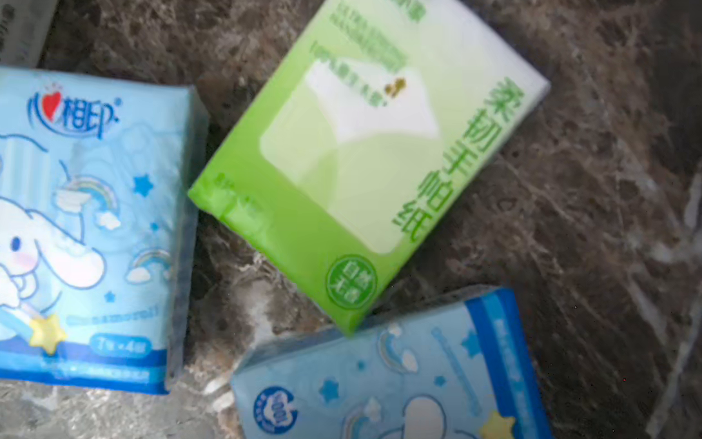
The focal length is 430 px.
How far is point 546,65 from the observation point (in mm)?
134

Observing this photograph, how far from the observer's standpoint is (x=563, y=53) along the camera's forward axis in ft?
0.442

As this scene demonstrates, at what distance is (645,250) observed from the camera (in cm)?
13.5

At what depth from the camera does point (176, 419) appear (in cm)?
12.6

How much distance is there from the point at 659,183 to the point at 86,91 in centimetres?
15.7

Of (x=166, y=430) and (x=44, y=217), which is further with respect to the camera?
(x=166, y=430)

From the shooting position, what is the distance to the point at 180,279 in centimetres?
11.3

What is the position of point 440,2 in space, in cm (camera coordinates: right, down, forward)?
(1.9, -4.5, 10.3)

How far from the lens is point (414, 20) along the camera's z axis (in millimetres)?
102

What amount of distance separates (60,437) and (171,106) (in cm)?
10.3

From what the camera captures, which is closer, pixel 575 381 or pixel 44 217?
pixel 44 217

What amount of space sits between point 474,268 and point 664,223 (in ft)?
0.183

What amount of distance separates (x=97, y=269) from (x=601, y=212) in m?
0.139

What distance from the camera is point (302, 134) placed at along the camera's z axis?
10.1 centimetres

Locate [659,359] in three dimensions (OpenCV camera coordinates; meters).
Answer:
(0.090, 0.039, 0.134)

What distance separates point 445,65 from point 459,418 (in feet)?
0.252

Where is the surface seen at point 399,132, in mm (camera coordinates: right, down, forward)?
(10, -18, 102)

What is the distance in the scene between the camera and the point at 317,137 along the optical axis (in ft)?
0.331

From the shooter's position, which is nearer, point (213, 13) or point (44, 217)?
point (44, 217)

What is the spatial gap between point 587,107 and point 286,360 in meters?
0.108

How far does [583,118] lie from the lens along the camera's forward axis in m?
0.134
